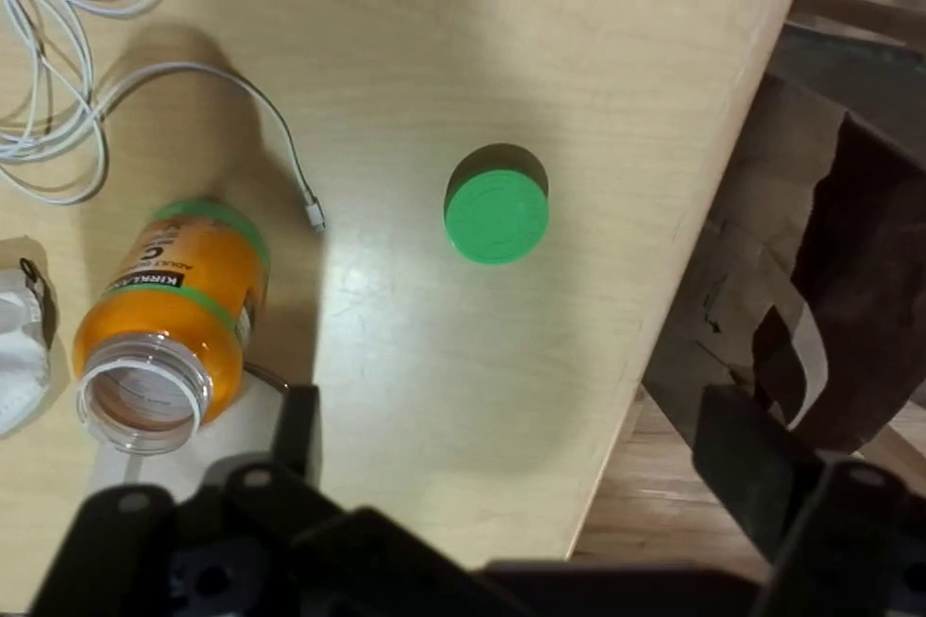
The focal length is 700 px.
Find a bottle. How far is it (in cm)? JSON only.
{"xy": [164, 330], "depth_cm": 35.7}
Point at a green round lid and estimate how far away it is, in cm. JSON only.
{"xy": [498, 200], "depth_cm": 46.5}
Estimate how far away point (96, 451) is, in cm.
60.1
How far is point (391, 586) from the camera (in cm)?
8.4
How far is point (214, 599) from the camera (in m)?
0.115
